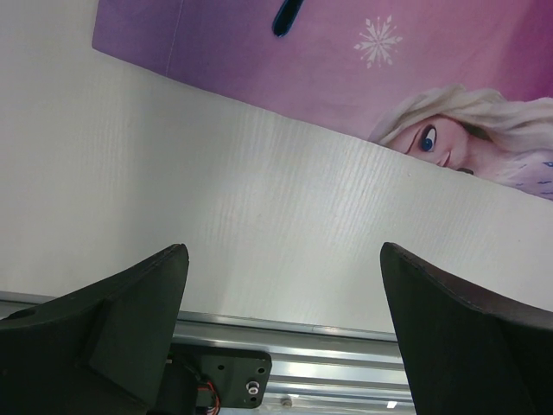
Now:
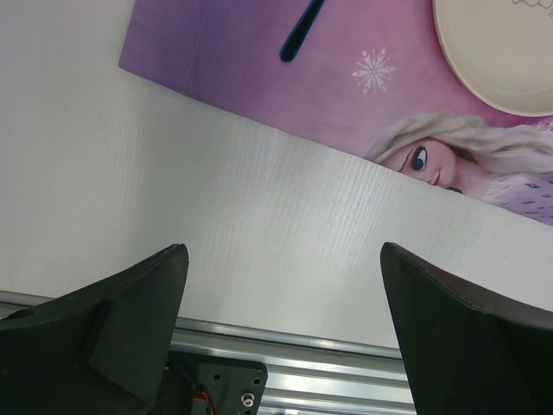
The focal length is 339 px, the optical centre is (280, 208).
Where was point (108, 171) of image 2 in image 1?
[92, 165]
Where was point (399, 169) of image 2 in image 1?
[406, 151]
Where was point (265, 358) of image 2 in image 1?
[269, 347]
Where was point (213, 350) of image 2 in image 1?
[216, 341]
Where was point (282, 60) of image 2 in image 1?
[276, 33]
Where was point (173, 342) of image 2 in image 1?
[175, 335]
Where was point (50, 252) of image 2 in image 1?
[39, 250]
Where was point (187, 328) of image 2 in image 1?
[189, 319]
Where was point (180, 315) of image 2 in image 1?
[181, 310]
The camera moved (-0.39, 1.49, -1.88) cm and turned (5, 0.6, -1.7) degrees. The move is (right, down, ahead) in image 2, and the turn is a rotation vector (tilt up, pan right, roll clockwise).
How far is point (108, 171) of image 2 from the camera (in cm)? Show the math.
Match in image 1: (92, 165)
Lens distortion: small
Without the rotation = (92, 165) rotated by (-5, -0.6, 1.7) degrees = (90, 189)
Shift in x = 90 - 108 = -18 px
Pixels from centre = 90 - 280 = -190 px
Depth = (focal length * move right - pixels from centre * move ahead) / shift = (339 * (-0.39) - (-190) * (-1.88)) / (-18) = (-132.21 - 357.2) / (-18) = -489.41 / (-18) = 27.2 cm
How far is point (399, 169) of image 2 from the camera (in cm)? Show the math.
Match in image 1: (406, 151)
Lens distortion: small
Without the rotation = (406, 151) rotated by (-5, -0.6, 1.7) degrees = (402, 185)
Shift in y = 185 - 169 = 16 px
Pixels from centre = 185 - 208 = -23 px
Depth = (focal length * move down - pixels from centre * move ahead) / shift = (339 * 1.49 - (-23) * (-1.88)) / 16 = (505.11 - 43.24) / 16 = 461.87 / 16 = 28.9 cm
